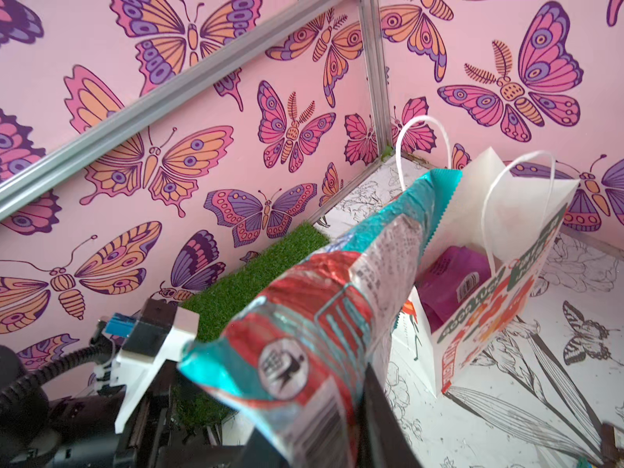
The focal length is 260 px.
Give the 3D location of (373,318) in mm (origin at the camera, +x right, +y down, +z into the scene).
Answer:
(18, 24, 78)

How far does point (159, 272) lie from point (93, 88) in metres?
0.341

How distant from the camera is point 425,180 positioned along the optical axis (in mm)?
136

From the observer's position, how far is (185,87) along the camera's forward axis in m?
0.433

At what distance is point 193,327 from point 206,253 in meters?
0.440

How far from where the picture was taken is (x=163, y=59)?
1.377ft

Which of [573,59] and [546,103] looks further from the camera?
[546,103]

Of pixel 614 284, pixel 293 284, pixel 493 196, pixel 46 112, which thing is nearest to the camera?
pixel 293 284

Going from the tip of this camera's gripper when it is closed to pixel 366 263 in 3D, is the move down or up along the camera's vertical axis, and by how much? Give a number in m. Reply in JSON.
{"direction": "up", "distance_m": 0.039}

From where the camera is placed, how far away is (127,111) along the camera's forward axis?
41.0 cm

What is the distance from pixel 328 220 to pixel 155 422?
517 mm

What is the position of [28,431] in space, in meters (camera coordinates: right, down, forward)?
(-0.197, 0.129, 0.197)

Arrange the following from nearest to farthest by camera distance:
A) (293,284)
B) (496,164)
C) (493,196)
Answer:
(293,284) → (496,164) → (493,196)

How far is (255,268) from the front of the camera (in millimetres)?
656

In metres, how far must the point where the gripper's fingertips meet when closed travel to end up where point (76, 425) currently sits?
0.245

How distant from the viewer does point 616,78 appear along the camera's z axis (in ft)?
1.087

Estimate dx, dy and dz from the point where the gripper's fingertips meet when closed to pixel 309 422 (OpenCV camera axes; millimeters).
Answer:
(-4, -11, -38)

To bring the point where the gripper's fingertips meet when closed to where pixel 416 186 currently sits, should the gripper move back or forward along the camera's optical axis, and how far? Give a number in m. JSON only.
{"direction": "forward", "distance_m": 0.034}

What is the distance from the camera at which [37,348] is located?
52.9 cm

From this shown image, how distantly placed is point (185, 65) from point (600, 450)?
2.554ft

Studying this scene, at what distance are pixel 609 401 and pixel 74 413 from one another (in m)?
0.611

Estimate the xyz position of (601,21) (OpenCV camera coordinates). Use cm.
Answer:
(36.9, -25.3, 31.3)

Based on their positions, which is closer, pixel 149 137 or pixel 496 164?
pixel 496 164

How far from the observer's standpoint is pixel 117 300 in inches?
22.48

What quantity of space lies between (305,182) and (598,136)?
0.558 metres

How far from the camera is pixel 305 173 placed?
688 millimetres

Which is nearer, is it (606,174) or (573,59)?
(573,59)
